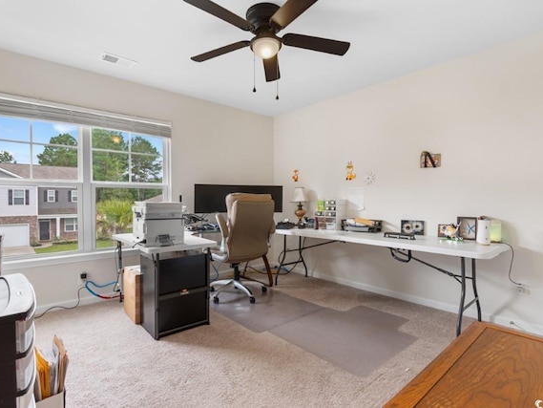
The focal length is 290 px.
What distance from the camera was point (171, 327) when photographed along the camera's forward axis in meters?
2.35

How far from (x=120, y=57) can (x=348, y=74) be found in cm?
230

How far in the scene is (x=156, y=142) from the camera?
11.7 feet

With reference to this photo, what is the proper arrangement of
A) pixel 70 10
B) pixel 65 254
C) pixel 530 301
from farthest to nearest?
pixel 65 254
pixel 530 301
pixel 70 10

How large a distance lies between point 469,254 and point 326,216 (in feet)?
5.55

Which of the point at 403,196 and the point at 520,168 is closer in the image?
the point at 520,168

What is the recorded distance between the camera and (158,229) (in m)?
2.31

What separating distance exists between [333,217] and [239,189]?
1326 millimetres

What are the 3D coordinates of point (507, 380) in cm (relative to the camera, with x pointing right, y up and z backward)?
(56, -42, -70)

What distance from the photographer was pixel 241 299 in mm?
3176

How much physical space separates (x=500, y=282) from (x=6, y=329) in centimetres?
333

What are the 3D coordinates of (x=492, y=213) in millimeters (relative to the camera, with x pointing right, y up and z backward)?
(1977, -86, -2636)

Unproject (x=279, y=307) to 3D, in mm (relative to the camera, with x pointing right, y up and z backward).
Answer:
(75, -1056, -2962)

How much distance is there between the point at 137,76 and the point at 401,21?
262 cm

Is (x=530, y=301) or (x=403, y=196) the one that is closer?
(x=530, y=301)

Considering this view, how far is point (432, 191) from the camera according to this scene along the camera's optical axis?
118 inches

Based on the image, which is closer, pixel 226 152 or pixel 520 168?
pixel 520 168

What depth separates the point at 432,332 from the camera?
2440mm

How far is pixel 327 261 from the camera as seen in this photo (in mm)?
3972

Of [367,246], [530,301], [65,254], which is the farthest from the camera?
[367,246]

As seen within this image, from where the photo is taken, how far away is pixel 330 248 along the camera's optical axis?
12.9ft

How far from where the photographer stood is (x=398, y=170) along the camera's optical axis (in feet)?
10.7

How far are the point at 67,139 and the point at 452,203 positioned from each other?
396 cm
